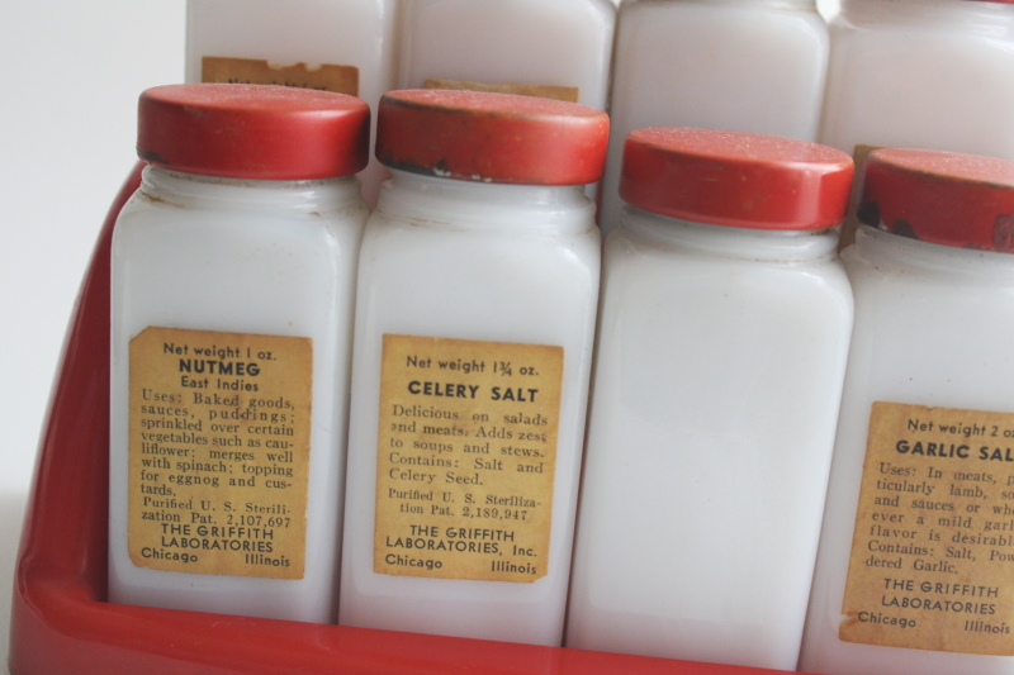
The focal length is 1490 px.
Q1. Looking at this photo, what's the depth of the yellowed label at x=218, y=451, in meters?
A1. Roughly 0.29 m.

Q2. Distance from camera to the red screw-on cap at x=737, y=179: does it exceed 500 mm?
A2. no

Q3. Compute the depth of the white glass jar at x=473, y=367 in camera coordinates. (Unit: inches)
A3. Approximately 11 in.

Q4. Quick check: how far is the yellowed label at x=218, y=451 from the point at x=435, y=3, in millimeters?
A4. My estimate is 101 mm.

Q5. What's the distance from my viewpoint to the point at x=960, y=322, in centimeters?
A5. Estimated at 28 cm.

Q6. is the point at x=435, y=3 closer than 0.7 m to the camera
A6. yes

